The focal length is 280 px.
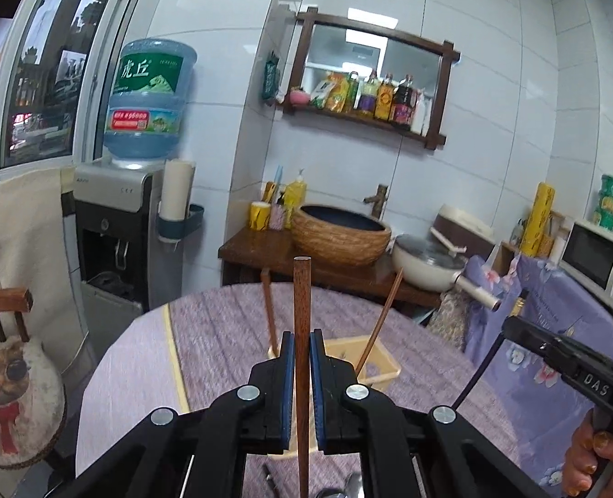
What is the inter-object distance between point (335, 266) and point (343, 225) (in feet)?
0.95

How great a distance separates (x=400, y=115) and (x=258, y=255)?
80.0 cm

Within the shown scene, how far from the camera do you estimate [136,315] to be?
2.529 ft

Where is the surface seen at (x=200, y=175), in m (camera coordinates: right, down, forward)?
(-0.366, -0.259, 0.903)

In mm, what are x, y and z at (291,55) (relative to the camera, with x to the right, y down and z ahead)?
(-65, -896, 1072)

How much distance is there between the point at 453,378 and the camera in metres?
0.50

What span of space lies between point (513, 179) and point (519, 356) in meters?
0.88

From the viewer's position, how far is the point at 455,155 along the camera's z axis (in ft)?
3.78

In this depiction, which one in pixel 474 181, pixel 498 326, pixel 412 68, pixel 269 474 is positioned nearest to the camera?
pixel 269 474

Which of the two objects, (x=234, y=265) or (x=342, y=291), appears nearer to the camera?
(x=342, y=291)

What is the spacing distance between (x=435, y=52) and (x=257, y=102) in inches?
34.49

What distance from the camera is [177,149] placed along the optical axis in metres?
0.88

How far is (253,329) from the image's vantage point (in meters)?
0.54

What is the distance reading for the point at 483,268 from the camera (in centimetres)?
88.6

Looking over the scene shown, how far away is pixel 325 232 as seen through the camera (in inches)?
35.47

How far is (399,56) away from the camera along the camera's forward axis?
102.8cm

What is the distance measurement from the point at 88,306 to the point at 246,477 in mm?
905

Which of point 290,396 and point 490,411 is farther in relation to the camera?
point 490,411

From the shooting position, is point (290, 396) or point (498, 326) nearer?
point (290, 396)

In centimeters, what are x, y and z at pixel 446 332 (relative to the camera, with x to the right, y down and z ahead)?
(51.2, 29.6, 89.5)

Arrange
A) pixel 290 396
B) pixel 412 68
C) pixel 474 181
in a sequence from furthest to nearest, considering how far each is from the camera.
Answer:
pixel 474 181
pixel 412 68
pixel 290 396

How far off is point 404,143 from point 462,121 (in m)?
0.33

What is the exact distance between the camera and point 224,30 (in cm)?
72.5
